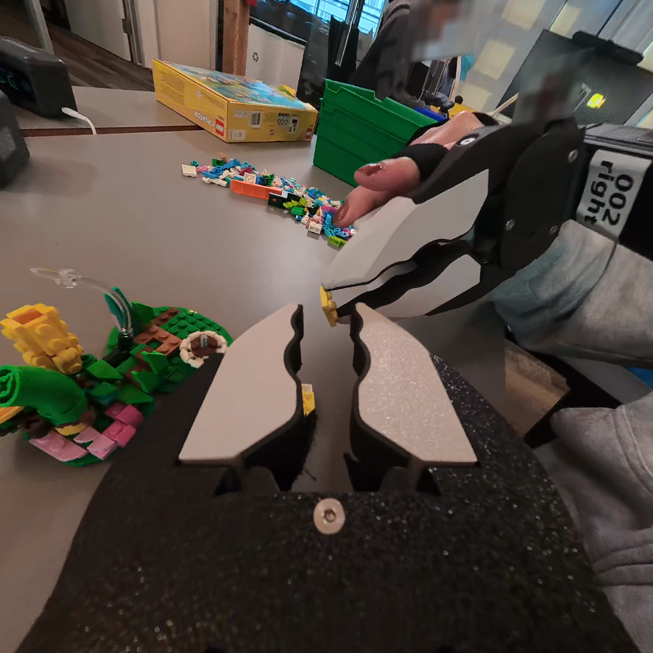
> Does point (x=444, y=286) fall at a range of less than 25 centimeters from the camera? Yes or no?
Yes.
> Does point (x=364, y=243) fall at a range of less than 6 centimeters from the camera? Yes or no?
No.
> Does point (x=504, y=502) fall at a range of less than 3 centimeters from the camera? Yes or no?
No.
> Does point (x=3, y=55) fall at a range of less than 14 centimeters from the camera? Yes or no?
No.
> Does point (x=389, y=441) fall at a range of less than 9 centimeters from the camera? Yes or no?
Yes.
